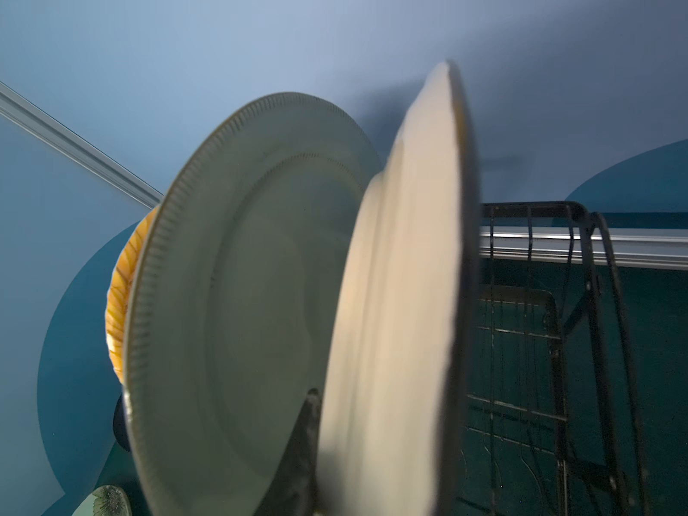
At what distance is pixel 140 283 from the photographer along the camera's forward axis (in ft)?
0.269

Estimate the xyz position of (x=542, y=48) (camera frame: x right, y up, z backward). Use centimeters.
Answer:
(15.1, 14.9, -21.5)

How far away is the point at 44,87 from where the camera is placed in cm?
41.2

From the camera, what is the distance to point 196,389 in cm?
10.1

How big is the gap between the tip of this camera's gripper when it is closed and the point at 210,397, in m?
0.045

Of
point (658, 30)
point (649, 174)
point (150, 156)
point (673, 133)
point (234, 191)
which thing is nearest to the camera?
point (234, 191)

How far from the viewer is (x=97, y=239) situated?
0.588 meters

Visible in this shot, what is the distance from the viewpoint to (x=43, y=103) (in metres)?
0.453

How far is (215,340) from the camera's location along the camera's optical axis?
11.0cm

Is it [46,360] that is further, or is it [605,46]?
[46,360]

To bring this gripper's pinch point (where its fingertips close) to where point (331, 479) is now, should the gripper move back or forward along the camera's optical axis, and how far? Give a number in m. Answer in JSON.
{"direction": "back", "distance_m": 0.033}

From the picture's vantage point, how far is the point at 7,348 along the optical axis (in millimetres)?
496

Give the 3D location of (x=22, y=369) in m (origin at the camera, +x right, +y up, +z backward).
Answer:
(-0.574, -0.185, -0.515)

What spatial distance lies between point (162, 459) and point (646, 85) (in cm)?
36.4

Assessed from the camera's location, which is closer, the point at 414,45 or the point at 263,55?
the point at 414,45

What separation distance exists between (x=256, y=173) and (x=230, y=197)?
0.018 meters

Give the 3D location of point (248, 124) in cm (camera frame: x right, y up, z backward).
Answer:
(-3.8, 5.0, -11.2)

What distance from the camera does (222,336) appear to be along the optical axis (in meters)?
0.114

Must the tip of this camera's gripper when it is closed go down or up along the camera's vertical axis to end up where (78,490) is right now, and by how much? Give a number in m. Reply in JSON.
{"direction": "down", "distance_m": 0.394}

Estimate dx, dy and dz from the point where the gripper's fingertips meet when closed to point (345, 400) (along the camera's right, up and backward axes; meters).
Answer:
(0.004, 0.012, 0.027)

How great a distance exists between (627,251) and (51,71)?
0.748 m

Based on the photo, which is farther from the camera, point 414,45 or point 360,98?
point 360,98

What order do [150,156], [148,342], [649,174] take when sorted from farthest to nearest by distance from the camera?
[150,156]
[649,174]
[148,342]

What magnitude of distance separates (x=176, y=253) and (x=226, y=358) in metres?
0.046

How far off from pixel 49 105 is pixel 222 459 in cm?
64.3

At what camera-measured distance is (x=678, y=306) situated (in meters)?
0.338

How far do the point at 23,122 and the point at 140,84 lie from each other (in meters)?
0.305
